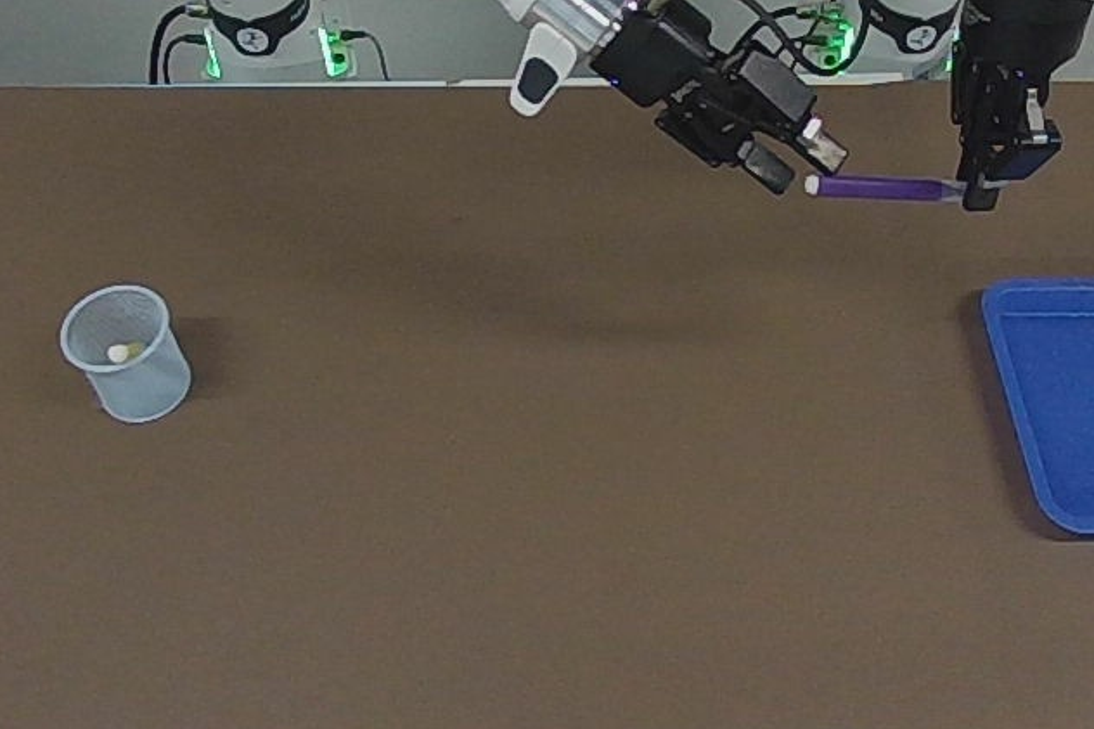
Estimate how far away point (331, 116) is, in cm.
120.5
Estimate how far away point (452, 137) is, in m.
1.190
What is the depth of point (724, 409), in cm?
99.9
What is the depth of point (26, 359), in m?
1.015
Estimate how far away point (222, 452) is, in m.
0.964
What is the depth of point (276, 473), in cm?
95.1
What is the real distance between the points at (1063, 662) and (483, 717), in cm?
47.1
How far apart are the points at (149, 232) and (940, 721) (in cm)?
88.1
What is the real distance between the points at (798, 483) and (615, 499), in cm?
16.6
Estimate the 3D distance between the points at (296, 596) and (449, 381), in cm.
23.7
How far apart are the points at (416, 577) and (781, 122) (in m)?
0.495
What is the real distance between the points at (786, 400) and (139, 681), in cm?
60.4
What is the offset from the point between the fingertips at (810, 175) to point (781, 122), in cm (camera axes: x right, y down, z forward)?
-3.2, -2.7, -6.6
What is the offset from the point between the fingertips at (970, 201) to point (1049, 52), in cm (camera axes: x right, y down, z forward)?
0.6, -8.0, -11.9
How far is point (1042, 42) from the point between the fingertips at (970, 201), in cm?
15.1
